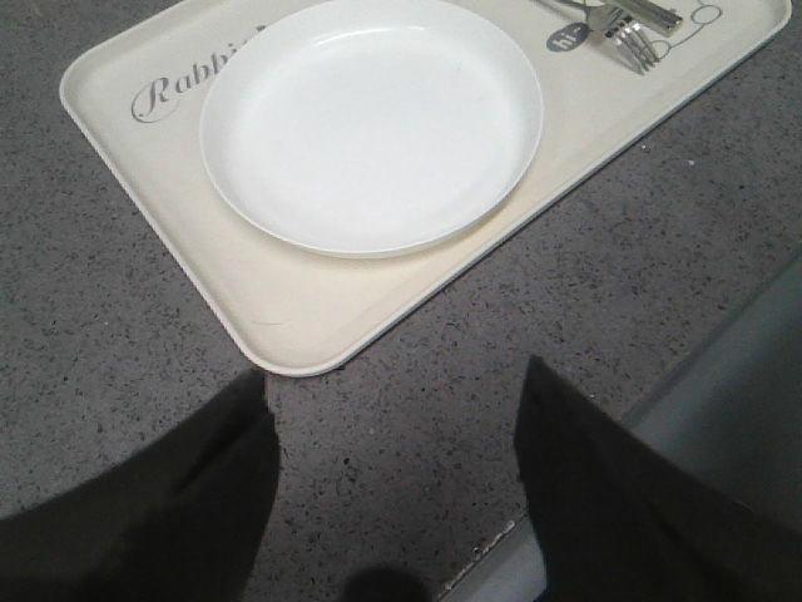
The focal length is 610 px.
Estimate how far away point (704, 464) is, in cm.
24.8
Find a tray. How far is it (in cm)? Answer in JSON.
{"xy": [298, 310], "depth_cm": 29.4}
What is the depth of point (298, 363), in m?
0.280
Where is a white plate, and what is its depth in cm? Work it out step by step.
Location: (369, 126)
Edge pixels: (201, 128), (540, 128)
Size in pixels = 540 - 201 = 339 px
Real size ~ 18.1 cm
Depth = focal length * real size / size in pixels = 610 * 18.1 / 339 = 32.6 cm
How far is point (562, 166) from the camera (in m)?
0.327
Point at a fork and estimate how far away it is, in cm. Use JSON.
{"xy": [608, 19], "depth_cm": 37.6}
